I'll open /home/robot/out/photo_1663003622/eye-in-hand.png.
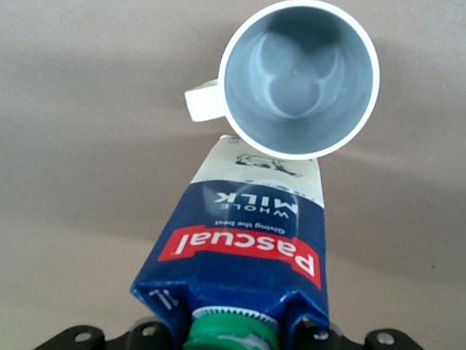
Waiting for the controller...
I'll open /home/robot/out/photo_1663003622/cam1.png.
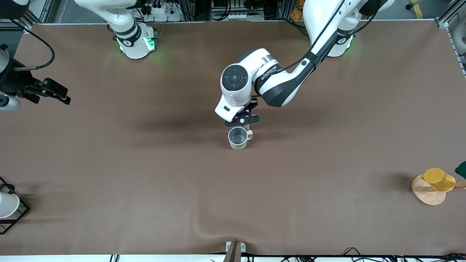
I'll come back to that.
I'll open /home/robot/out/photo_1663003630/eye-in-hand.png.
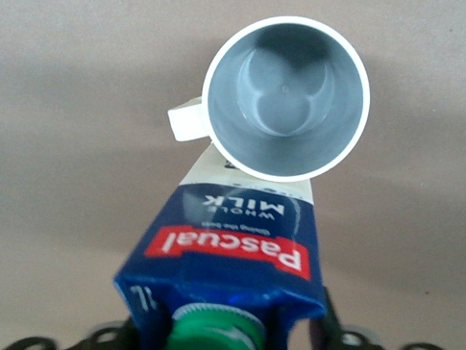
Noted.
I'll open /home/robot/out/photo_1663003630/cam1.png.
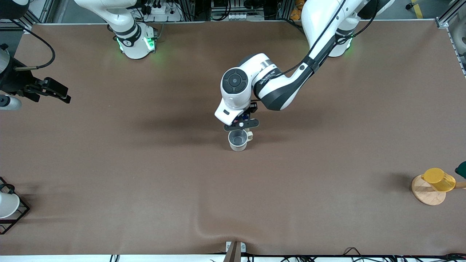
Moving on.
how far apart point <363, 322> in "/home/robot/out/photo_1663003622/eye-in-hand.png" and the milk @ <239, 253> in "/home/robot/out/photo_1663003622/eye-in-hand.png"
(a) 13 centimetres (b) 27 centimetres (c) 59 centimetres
b
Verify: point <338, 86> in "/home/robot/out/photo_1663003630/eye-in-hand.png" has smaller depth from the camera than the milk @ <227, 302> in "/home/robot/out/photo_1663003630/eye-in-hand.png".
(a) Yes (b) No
b
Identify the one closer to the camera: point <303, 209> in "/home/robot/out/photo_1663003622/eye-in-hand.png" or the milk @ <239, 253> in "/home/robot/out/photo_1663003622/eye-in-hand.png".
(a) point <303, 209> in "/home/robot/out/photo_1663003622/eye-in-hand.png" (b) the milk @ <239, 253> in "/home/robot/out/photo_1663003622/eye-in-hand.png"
b
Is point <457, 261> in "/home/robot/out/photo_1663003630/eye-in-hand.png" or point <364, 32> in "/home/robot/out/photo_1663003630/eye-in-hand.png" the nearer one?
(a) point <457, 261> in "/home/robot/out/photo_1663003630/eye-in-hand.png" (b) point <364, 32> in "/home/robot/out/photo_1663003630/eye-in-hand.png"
b
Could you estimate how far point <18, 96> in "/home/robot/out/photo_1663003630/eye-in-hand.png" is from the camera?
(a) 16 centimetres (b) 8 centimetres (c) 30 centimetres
c
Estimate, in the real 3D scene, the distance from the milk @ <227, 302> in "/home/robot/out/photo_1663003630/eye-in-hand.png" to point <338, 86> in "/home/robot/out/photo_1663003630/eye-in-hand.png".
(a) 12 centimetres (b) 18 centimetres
b
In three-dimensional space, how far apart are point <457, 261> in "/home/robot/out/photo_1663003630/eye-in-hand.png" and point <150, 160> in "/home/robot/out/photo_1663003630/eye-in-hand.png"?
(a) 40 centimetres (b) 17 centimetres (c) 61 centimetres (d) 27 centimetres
d
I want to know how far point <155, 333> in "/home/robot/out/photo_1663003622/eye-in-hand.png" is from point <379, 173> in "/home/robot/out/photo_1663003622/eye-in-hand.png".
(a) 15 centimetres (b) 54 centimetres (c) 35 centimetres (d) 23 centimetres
d
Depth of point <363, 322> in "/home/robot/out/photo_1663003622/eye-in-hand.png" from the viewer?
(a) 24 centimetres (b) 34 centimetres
b
